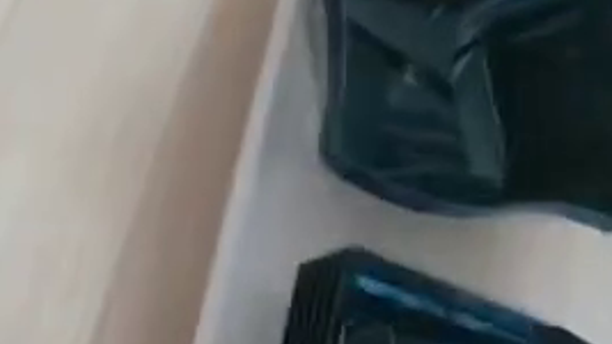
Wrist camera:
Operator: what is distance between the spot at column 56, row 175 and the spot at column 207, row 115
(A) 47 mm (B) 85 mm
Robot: A
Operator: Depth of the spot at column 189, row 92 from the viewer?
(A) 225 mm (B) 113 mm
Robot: A
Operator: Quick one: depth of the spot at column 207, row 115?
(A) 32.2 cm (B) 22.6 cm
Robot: B
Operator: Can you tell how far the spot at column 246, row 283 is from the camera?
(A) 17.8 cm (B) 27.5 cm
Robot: A
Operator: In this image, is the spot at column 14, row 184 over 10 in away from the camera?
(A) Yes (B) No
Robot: B
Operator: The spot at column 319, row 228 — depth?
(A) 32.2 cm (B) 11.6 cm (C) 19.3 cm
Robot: C
